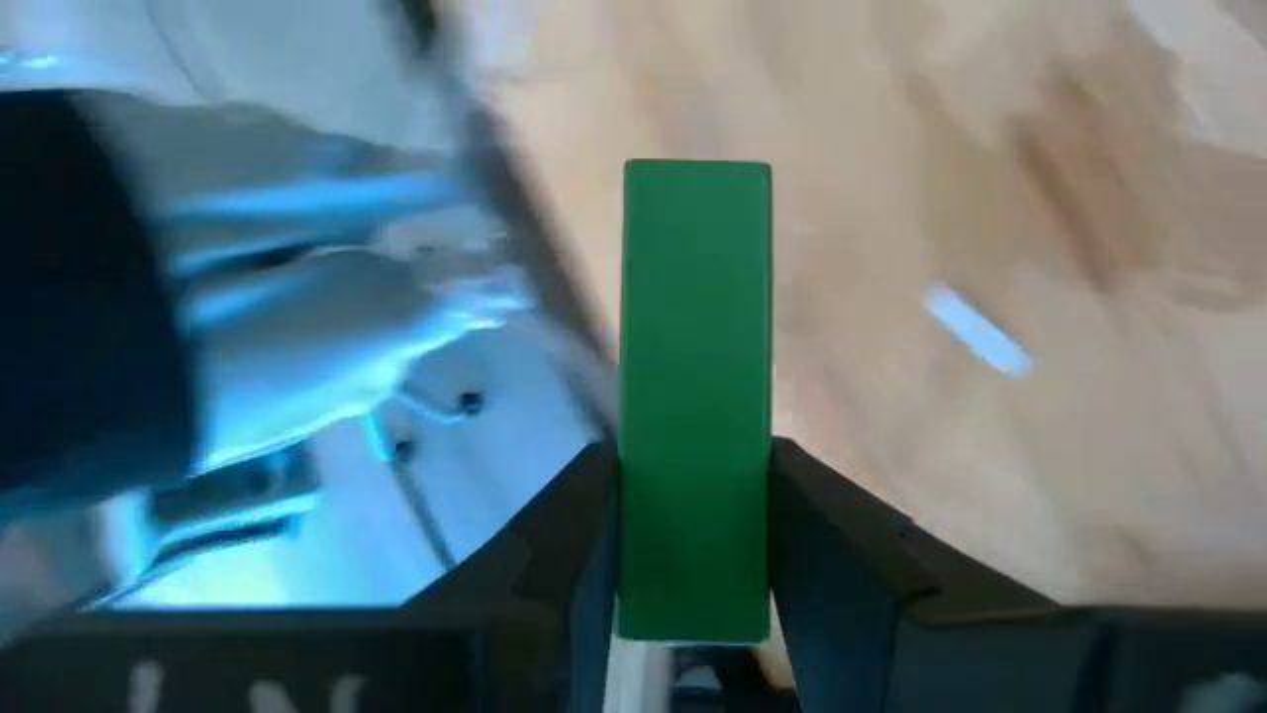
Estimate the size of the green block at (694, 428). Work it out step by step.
Actual size ≈ 7.1 cm
Edges: (693, 640), (697, 163)
Size in the image = √((697 - 693)² + (640 - 163)²) = 477 px
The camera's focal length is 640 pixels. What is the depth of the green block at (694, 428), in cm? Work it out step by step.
Depth = focal length · actual size / size in the image = 640 · 7.1 / 477 = 9.5 cm
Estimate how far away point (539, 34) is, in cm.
25.3
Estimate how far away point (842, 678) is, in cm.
7.0
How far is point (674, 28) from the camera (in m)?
0.221
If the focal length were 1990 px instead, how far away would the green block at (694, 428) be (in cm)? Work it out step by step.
Depth = focal length · actual size / size in the image = 1990 · 7.1 / 477 = 29.6 cm
